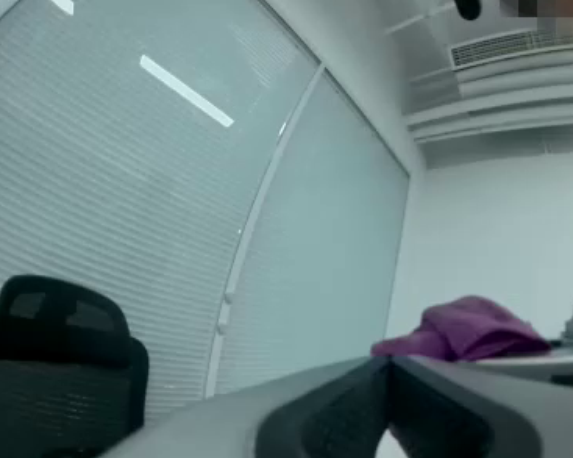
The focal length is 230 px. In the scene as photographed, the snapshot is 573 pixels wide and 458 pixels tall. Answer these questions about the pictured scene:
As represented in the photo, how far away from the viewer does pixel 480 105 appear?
1.141 metres

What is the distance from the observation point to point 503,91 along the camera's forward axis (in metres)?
0.998

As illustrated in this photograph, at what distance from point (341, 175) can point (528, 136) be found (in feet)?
5.560

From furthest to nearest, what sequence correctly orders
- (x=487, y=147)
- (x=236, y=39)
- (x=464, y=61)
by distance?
(x=487, y=147) → (x=464, y=61) → (x=236, y=39)

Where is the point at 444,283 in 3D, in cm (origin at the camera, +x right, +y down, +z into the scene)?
(99.0, 36.0, 124.7)

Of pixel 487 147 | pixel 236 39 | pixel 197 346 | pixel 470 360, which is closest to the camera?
pixel 470 360

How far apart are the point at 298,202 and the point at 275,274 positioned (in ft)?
1.092

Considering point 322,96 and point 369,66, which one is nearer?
point 322,96

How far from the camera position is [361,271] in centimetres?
129.7

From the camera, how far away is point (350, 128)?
4.231 feet

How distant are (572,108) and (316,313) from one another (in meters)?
2.096

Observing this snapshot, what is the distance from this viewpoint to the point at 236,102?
0.910 m

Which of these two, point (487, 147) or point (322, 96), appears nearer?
point (322, 96)

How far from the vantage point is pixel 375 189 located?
1401mm

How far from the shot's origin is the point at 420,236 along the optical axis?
1.518 m

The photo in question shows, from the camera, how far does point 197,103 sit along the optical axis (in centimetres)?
82.4

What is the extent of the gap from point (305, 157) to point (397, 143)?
0.883 metres

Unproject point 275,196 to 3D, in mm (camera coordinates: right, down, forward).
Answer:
(-47, -136, 1015)

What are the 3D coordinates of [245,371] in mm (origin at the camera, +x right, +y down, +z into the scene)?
(-191, 552, 886)

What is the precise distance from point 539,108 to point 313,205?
167.7 centimetres

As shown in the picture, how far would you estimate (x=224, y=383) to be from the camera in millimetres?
833

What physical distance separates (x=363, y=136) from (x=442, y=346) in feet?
4.741

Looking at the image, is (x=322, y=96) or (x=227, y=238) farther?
(x=322, y=96)
